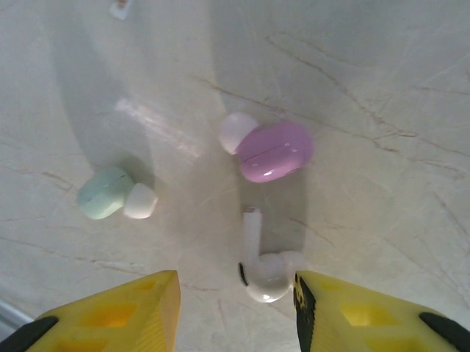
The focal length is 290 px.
If a gradient fades the image to black at its top edge, which of the white stemmed earbud at x=261, y=268 or the lilac earbud at x=276, y=151 would be dimmed more?
the lilac earbud
If the arm is centered on the mint earbud at x=104, y=193 and needs to be centered on the lilac earbud at x=276, y=151, does it move right or left in the camera view?
right
To set a cup down as far from the mint earbud at x=104, y=193 as possible, which side of the image should it go on, left or right?
right
